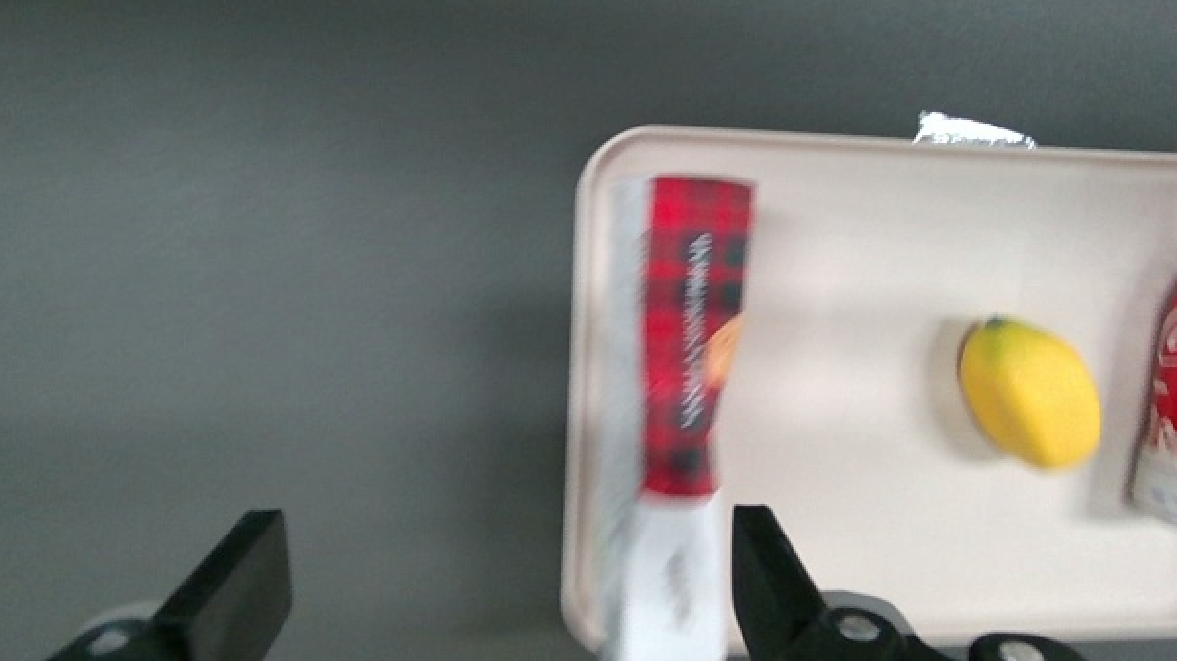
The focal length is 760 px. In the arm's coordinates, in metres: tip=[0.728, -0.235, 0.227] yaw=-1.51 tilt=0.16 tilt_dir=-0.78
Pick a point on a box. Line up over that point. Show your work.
Box: at (685, 414)
Going straight down, the gripper lands at: (481, 349)
Gap right in the picture ≈ 0.071 m
Gap up in the picture ≈ -0.008 m
Picture right, in the arm's axes = (cos(yaw), sin(yaw)) = (cos(-1.51), sin(-1.51)) = (0.061, -0.998)
Picture up, in the arm's axes = (-sin(yaw), cos(yaw)) = (0.998, 0.061)
Move = gap right × picture right + gap up × picture up = 0.071 × (0.061, -0.998) + (-0.008) × (0.998, 0.061) = (-0.004, -0.071) m
New position = tip + move = (0.728, -0.235) + (-0.004, -0.071) = (0.724, -0.306) m
Length of the move = √((-0.004)² + (-0.071)²) = 0.071 m
Lined up already (within 0.02 m)? 0.071 ≥ 0.02, so no
